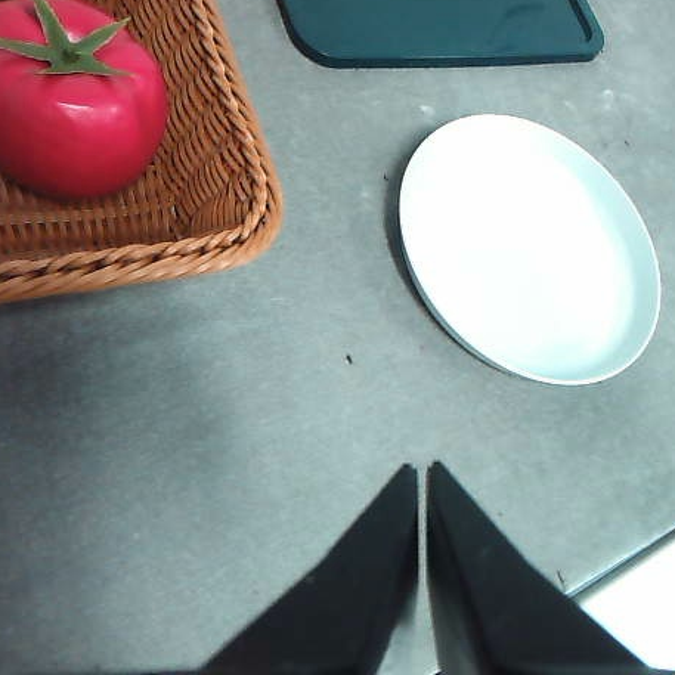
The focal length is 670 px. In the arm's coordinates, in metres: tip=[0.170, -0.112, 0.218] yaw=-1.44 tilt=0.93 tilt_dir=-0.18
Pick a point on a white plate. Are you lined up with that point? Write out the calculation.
White plate: at (530, 245)
Going straight down, the gripper lands at: (250, 607)
Offset right in the picture: about 0.150 m
Offset up in the picture: about 0.220 m
Picture right, in the arm's axes = (cos(yaw), sin(yaw)) = (cos(-1.44), sin(-1.44)) = (0.130, -0.991)
Picture up, in the arm's axes = (-sin(yaw), cos(yaw)) = (0.991, 0.130)
Move = offset right * picture right + offset up * picture up = 0.150 * (0.130, -0.991) + 0.220 * (0.991, 0.130) = (0.238, -0.120) m
New position = tip + move = (0.170, -0.112) + (0.238, -0.120) = (0.408, -0.232) m
Distance to move = sqrt(0.238^2 + (-0.120)^2) = 0.267 m
Lined up (within 0.02 m)? 0.267 >= 0.02, so no
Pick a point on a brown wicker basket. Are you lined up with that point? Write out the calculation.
Brown wicker basket: at (222, 186)
Going straight down, the gripper lands at: (250, 607)
Offset right in the picture: about -0.043 m
Offset up in the picture: about 0.172 m
Picture right, in the arm's axes = (cos(yaw), sin(yaw)) = (cos(-1.44), sin(-1.44)) = (0.130, -0.991)
Picture up, in the arm's axes = (-sin(yaw), cos(yaw)) = (0.991, 0.130)
Move = offset right * picture right + offset up * picture up = -0.043 * (0.130, -0.991) + 0.172 * (0.991, 0.130) = (0.165, 0.065) m
New position = tip + move = (0.170, -0.112) + (0.165, 0.065) = (0.335, -0.047) m
Distance to move = sqrt(0.165^2 + 0.065^2) = 0.177 m
Lined up (within 0.02 m)? 0.177 >= 0.02, so no
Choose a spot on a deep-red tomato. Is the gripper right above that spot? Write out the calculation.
Deep-red tomato: at (64, 93)
Going straight down, the gripper lands at: (250, 607)
Offset right in the picture: about -0.105 m
Offset up in the picture: about 0.167 m
Picture right, in the arm's axes = (cos(yaw), sin(yaw)) = (cos(-1.44), sin(-1.44)) = (0.130, -0.991)
Picture up, in the arm's axes = (-sin(yaw), cos(yaw)) = (0.991, 0.130)
Move = offset right * picture right + offset up * picture up = -0.105 * (0.130, -0.991) + 0.167 * (0.991, 0.130) = (0.152, 0.126) m
New position = tip + move = (0.170, -0.112) + (0.152, 0.126) = (0.322, 0.014) m
Distance to move = sqrt(0.152^2 + 0.126^2) = 0.197 m
Lined up (within 0.02 m)? 0.197 >= 0.02, so no
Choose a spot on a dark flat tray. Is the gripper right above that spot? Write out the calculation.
Dark flat tray: at (434, 14)
Going straight down, the gripper lands at: (250, 607)
Offset right in the picture: about 0.079 m
Offset up in the picture: about 0.392 m
Picture right, in the arm's axes = (cos(yaw), sin(yaw)) = (cos(-1.44), sin(-1.44)) = (0.130, -0.991)
Picture up, in the arm's axes = (-sin(yaw), cos(yaw)) = (0.991, 0.130)
Move = offset right * picture right + offset up * picture up = 0.079 * (0.130, -0.991) + 0.392 * (0.991, 0.130) = (0.399, -0.027) m
New position = tip + move = (0.170, -0.112) + (0.399, -0.027) = (0.569, -0.139) m
Distance to move = sqrt(0.399^2 + (-0.027)^2) = 0.400 m
Lined up (within 0.02 m)? 0.400 >= 0.02, so no
